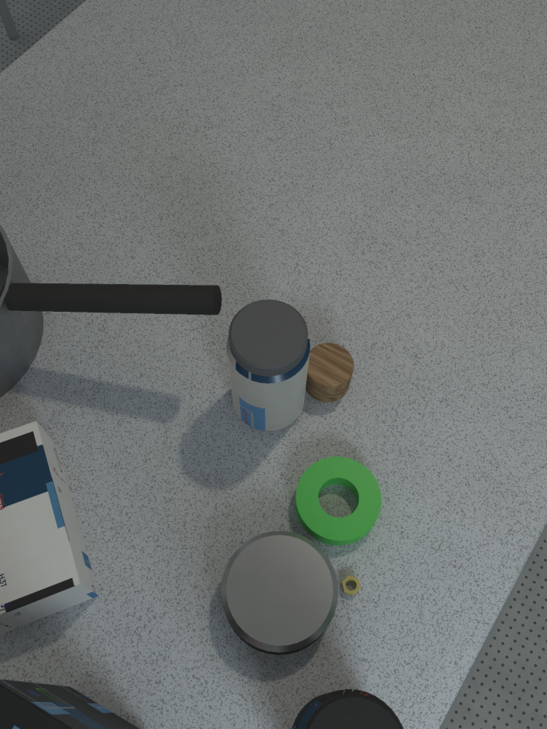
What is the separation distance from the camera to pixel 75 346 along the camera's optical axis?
0.64m

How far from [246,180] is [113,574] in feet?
1.30

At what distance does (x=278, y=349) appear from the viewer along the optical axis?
502 millimetres

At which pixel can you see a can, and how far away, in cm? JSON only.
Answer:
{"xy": [279, 592], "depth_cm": 51.6}

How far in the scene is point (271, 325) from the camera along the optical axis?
1.672ft

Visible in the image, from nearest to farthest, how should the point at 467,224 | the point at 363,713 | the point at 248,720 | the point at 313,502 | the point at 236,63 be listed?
the point at 363,713 < the point at 248,720 < the point at 313,502 < the point at 467,224 < the point at 236,63

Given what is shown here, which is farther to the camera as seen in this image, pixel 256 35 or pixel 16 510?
pixel 256 35

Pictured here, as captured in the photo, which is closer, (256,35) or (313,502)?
(313,502)

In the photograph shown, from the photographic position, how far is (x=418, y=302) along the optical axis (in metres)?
0.66

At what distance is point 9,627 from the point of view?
0.53 meters

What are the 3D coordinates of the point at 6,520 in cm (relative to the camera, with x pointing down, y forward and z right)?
(11.1, 51.2, -19.0)

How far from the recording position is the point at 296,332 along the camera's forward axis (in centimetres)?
50.7

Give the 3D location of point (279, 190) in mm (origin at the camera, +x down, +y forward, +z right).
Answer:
(-174, 717, 6)

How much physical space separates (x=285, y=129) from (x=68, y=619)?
514 millimetres

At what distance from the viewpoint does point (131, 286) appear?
536 millimetres

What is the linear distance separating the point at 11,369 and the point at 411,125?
47.0 cm

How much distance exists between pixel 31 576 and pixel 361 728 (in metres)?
0.24

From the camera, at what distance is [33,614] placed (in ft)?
1.70
